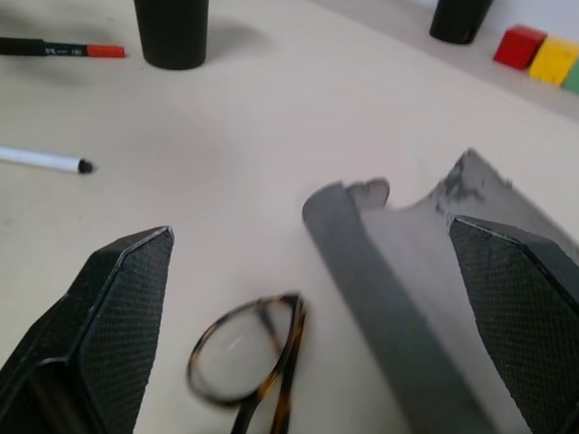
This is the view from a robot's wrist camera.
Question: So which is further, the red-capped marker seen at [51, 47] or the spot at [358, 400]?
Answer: the red-capped marker seen at [51, 47]

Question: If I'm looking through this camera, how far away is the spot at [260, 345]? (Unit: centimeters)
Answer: about 18.0 centimetres

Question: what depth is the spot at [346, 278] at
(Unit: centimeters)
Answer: about 20.2 centimetres

